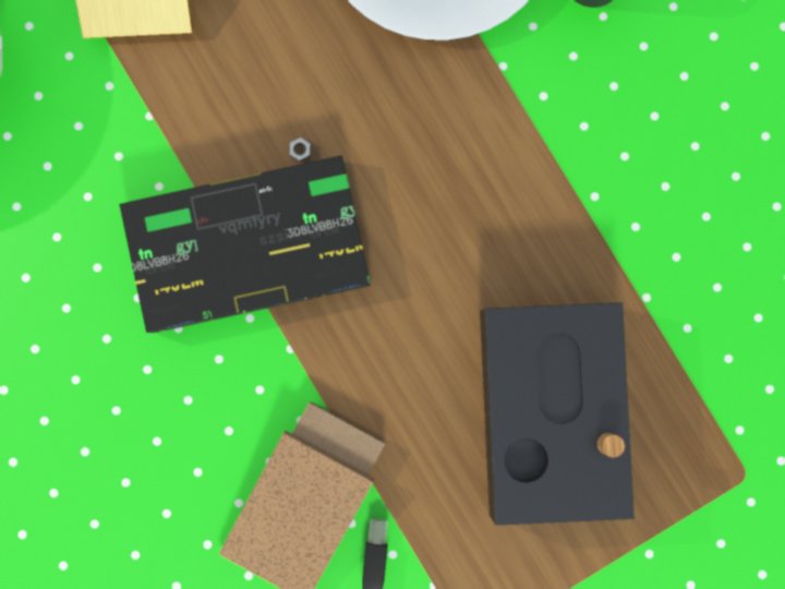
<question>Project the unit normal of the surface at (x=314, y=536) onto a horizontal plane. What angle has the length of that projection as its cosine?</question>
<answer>78°</answer>
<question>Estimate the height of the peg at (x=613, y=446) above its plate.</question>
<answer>2 cm</answer>
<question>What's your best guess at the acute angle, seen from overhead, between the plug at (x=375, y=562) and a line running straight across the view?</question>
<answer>84°</answer>
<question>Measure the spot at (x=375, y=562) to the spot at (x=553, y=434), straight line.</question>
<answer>14 cm</answer>
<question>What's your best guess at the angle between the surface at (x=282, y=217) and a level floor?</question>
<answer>0°</answer>
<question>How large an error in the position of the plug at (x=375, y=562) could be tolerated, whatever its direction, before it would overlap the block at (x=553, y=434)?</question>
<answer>7 cm</answer>
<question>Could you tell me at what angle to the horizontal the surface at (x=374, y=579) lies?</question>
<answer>2°</answer>
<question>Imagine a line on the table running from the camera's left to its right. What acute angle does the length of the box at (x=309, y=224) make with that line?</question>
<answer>12°</answer>
